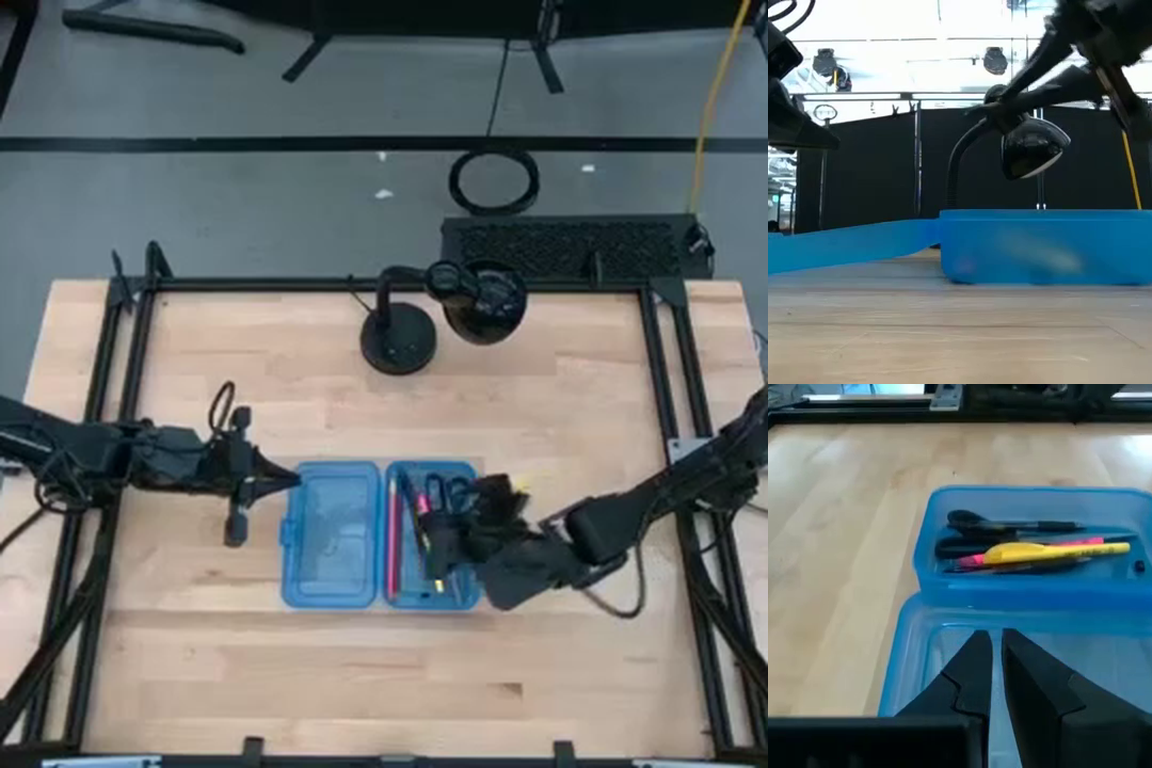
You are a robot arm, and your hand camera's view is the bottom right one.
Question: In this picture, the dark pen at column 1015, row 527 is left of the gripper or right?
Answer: Right.

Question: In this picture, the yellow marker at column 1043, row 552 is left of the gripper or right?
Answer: Right.

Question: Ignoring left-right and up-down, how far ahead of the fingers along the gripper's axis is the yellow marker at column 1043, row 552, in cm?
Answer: 20.6 cm.

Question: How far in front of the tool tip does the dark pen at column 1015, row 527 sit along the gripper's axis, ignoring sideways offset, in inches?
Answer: 9.8 in.

